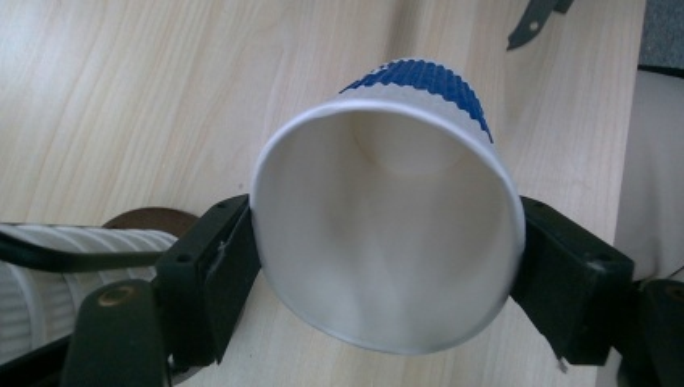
How far from the camera would you say point (586, 39) is (centimeters)? Number only.
23.2
What is the distance between the camera and point (538, 260) (centimeters)? Number only.
8.0
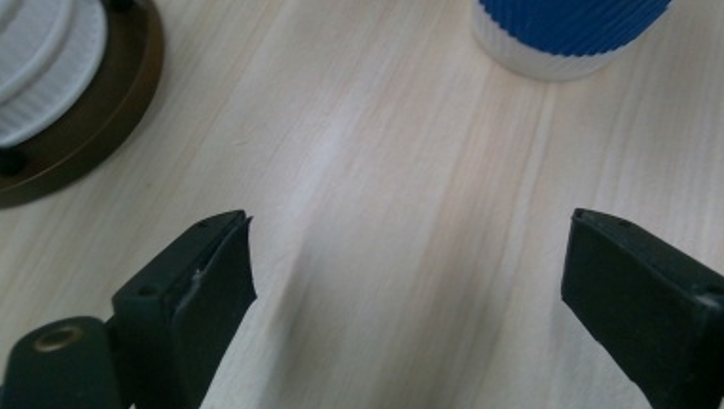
How far from the camera would you say point (450, 125) is (centimeters)? Number only.
14.1
What is the distance between the camera and point (281, 281) (centimeters)? Number only.
12.7
